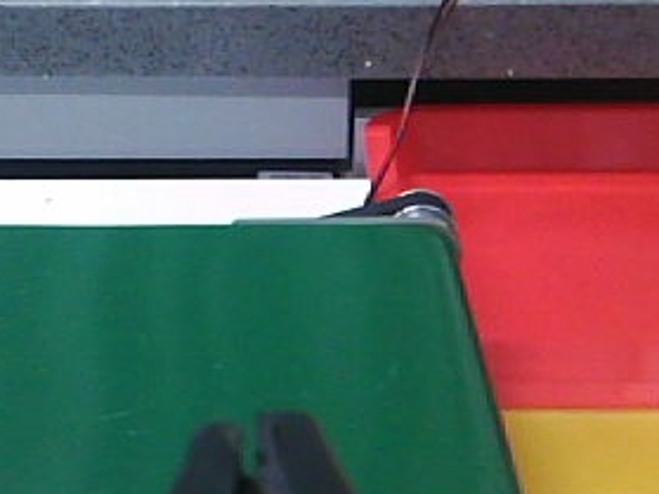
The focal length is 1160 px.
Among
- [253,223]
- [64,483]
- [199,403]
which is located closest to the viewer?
[64,483]

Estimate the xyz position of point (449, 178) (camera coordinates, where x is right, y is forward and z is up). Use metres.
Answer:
(0.061, 0.597, 0.035)

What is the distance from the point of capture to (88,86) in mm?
577

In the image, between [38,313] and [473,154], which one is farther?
[473,154]

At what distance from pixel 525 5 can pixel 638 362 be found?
7.28 inches

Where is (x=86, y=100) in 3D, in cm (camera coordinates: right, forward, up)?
(-12.4, 58.3, 7.5)

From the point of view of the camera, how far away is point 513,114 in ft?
1.920

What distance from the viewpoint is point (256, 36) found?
1.828 ft

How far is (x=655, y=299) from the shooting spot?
1.630 ft

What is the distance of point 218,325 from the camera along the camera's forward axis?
35.0cm

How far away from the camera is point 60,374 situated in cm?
32.7

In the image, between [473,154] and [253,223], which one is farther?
[473,154]

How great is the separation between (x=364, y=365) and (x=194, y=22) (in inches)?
10.64

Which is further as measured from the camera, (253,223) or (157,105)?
(157,105)

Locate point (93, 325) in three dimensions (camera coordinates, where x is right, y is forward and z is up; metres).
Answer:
(-0.071, 0.349, -0.024)

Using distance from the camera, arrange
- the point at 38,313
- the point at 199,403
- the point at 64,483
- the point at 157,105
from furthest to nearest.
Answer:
the point at 157,105 → the point at 38,313 → the point at 199,403 → the point at 64,483

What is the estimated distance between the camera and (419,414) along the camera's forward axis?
31.4 centimetres

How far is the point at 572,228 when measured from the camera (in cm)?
55.1

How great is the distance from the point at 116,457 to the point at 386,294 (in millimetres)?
108

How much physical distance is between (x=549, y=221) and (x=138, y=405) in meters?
0.293

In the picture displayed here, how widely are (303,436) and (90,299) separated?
0.858ft

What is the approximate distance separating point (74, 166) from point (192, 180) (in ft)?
0.214

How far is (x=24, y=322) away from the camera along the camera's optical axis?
34.9cm
